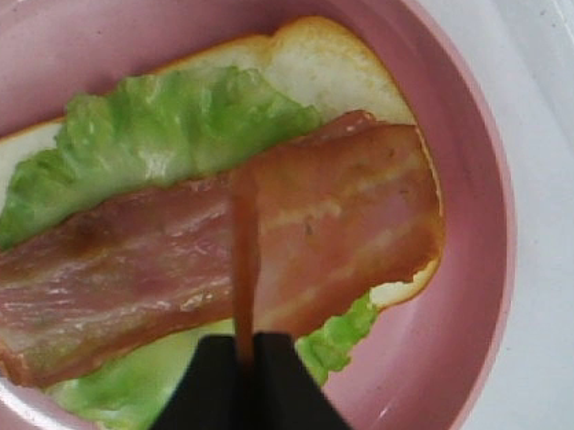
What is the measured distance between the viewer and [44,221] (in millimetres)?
194

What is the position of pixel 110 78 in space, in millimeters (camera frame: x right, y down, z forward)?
(-57, -44, 215)

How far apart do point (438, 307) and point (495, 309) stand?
0.063ft

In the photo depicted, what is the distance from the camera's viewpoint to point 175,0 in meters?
0.212

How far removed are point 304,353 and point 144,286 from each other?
0.054 meters

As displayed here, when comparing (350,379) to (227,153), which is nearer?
(227,153)

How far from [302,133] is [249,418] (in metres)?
0.107

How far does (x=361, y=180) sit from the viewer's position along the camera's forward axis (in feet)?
0.639

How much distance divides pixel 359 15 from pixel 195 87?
5.6cm

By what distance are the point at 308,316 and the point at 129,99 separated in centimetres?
8.0

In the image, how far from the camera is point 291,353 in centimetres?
10.9

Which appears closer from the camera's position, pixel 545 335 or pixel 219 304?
pixel 219 304

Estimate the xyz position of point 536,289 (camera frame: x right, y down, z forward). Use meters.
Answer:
(0.091, 0.027, 0.256)

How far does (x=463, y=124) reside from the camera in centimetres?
21.3

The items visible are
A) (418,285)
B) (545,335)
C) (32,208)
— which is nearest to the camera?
(32,208)

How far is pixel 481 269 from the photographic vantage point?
8.82 inches

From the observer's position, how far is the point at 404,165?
0.202 metres

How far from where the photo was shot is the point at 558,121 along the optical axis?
24.8cm

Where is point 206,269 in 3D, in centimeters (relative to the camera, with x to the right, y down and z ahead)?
(-2.4, 1.6, 19.9)

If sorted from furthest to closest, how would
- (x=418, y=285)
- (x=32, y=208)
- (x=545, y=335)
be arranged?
(x=545, y=335) > (x=418, y=285) > (x=32, y=208)

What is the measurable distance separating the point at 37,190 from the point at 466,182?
13.2cm

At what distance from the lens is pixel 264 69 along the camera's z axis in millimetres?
202
